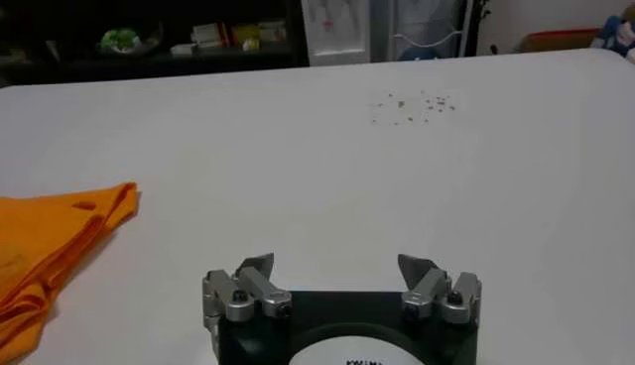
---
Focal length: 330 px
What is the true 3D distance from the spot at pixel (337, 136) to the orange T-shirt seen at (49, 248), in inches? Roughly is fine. About 13 in.
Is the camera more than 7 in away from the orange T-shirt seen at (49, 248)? Yes.
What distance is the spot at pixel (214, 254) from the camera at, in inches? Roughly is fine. About 12 in.
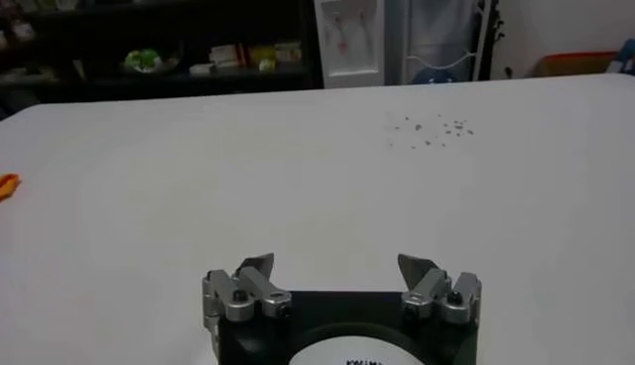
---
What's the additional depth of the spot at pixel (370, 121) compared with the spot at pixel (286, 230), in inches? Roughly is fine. About 6 in.
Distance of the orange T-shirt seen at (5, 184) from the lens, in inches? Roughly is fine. About 19 in.
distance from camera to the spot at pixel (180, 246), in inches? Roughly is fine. About 14 in.
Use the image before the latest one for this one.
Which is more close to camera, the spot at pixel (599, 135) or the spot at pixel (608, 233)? The spot at pixel (608, 233).
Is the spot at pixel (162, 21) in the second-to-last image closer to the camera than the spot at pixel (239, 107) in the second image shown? No.
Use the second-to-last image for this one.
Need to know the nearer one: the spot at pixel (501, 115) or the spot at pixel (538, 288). The spot at pixel (538, 288).
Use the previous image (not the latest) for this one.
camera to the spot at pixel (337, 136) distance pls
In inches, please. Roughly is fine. About 17 in.
